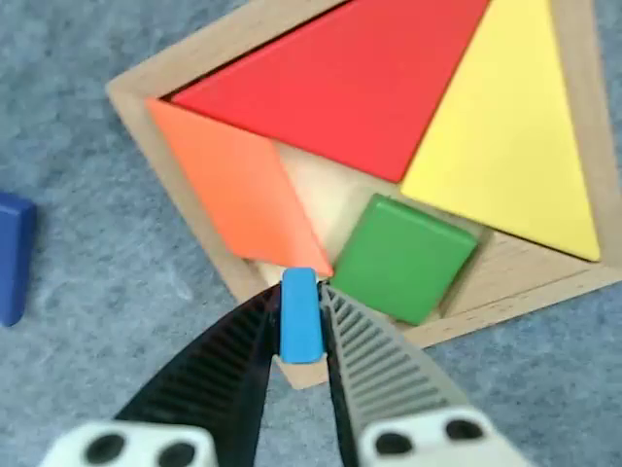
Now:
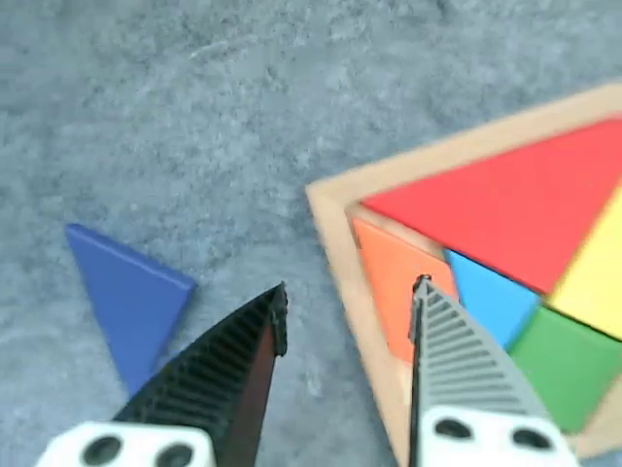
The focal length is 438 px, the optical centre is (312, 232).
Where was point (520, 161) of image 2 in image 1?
[347, 23]
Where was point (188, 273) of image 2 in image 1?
[23, 196]
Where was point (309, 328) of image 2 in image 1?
[164, 238]
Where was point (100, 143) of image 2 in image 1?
out of view
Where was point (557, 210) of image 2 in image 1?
[400, 82]
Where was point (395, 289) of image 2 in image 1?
[231, 193]
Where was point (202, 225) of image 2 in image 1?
[19, 142]
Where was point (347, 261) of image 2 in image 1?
[174, 167]
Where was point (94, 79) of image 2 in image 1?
out of view
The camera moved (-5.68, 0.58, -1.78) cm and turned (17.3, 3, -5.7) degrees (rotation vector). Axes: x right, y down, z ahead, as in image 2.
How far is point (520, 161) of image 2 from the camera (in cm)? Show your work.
In image 1: (347, 23)
Lens distortion: small
With the camera's turn undone = (347, 23) rotated by (-17.3, -3, 5.7) degrees = (334, 172)
Disparity in x = 334 - 520 = -186 px
Pixels from centre = 334 - 312 = 22 px
Depth = (focal length * move right - pixels from centre * move ahead) / disparity = (438 * (-5.68) - 22 * (-1.78)) / (-186) = (-2487.84 - (-39.16)) / (-186) = -2448.68 / (-186) = 13.2 cm
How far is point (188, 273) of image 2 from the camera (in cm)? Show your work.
In image 1: (23, 196)
Lens distortion: small
With the camera's turn undone = (23, 196) rotated by (-17.3, -3, 5.7) degrees = (-16, 299)
Disparity in x = -16 - 188 = -204 px
Pixels from centre = -16 - 312 = -328 px
Depth = (focal length * move right - pixels from centre * move ahead) / disparity = (438 * (-5.68) - (-328) * (-1.78)) / (-204) = (-2487.84 - 583.84) / (-204) = -3071.68 / (-204) = 15.1 cm
